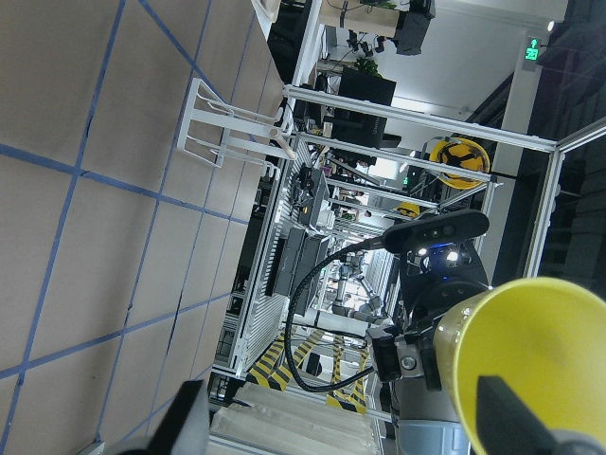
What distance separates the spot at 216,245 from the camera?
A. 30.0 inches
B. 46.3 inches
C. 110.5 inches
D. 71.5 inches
B. 46.3 inches
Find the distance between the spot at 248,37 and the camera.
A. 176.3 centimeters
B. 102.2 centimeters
B. 102.2 centimeters
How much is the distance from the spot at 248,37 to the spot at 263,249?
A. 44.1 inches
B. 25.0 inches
A. 44.1 inches
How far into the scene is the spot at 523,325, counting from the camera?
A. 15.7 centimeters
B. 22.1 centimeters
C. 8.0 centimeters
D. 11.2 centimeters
B. 22.1 centimeters
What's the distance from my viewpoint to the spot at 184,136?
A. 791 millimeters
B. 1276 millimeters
A. 791 millimeters
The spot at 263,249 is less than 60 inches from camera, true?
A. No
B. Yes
A. No
